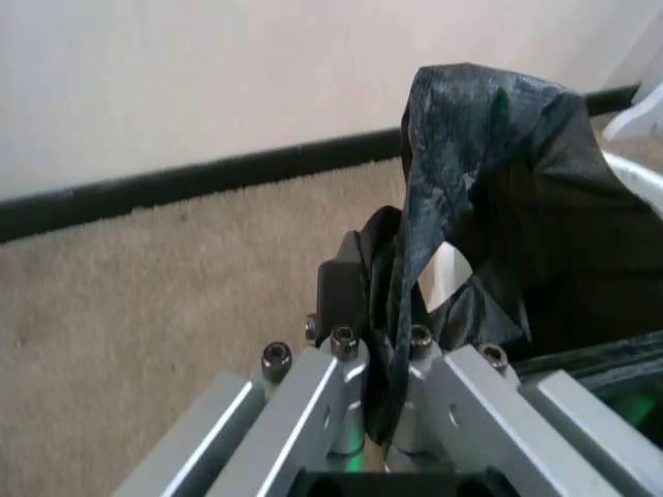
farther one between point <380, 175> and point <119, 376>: point <380, 175>
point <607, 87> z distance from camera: 822 millimeters
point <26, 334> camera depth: 424 millimeters
